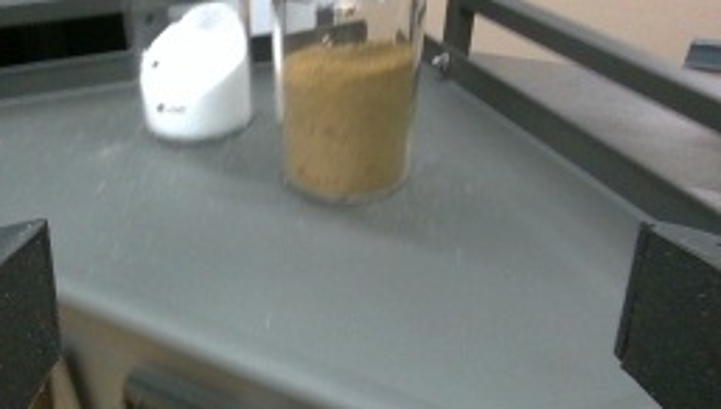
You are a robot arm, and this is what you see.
<question>does the tray at (251, 256) sit closer to the lens than the white jar at (194, 21) does</question>
<answer>yes</answer>
<question>For this image, determine the depth of the spot at (562, 175).</question>
<answer>~0.283 metres</answer>
<question>which is nearer, the brown jar at (349, 63) or the spot at (708, 345)</question>
<answer>the spot at (708, 345)</answer>
<question>What is the distance between the camera and the spot at (29, 191)?</question>
<answer>~0.247 metres</answer>
<question>Please estimate how far the brown jar at (349, 63) lies from the white jar at (194, 21).</question>
<answer>~0.082 metres</answer>
<question>How far apart, point to point, are the spot at (573, 239) and the tray at (251, 256)?</question>
<answer>~0.122 metres</answer>
